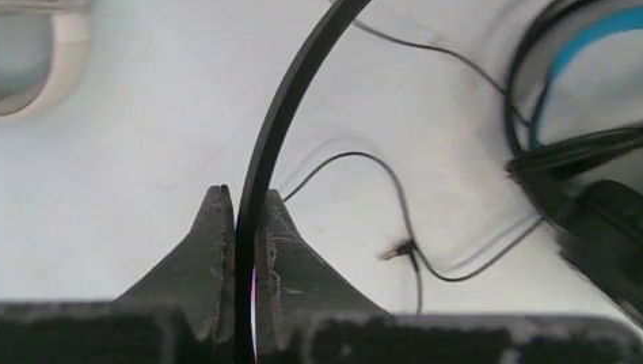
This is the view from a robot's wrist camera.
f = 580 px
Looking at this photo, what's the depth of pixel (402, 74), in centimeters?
I'd say 44.5 cm.
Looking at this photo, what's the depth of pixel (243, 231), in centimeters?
I'd say 11.1 cm.
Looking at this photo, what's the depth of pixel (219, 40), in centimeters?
I'd say 48.0 cm.
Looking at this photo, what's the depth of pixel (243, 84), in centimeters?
I'd say 47.8 cm.
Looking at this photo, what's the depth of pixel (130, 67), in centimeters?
I'd say 50.3 cm.
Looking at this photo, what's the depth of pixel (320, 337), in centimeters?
I'd say 3.6 cm.
